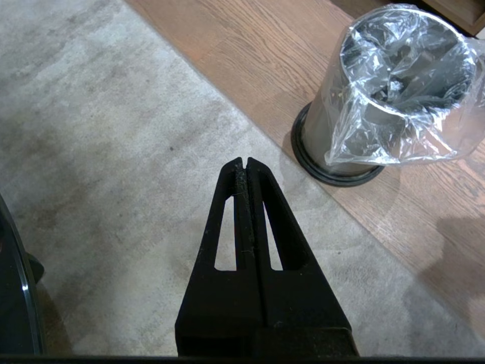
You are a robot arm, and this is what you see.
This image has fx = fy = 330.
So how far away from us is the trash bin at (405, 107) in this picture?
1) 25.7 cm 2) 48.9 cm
2
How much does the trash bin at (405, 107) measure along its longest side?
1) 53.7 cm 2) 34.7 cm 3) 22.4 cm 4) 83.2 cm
2
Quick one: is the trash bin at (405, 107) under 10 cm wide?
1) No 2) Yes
1
